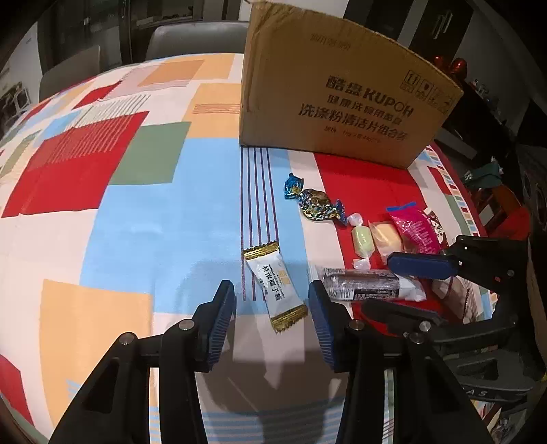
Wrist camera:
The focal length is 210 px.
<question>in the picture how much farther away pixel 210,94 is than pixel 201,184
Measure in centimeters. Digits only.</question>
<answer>8.8</answer>
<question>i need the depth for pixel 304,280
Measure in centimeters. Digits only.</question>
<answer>14.7</answer>
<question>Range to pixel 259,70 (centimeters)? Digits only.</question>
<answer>12.9</answer>
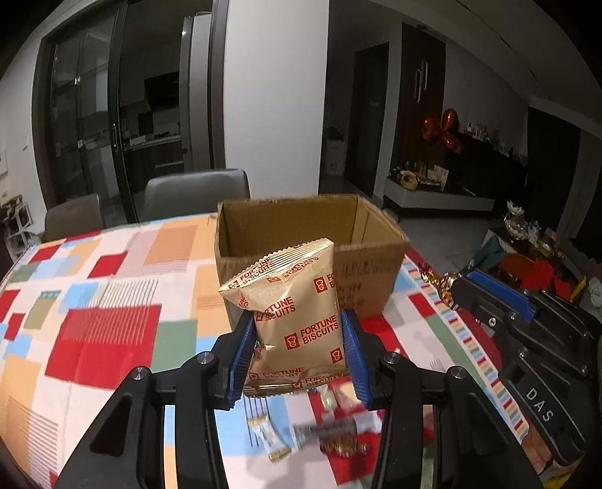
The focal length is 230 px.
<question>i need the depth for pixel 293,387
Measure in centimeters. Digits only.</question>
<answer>10.7</answer>
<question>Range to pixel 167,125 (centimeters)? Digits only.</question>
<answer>271.7</answer>
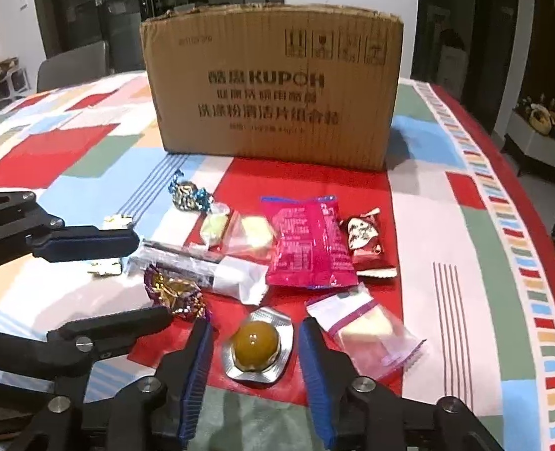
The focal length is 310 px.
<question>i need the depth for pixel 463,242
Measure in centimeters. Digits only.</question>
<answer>22.1</answer>
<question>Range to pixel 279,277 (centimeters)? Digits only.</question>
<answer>18.0</answer>
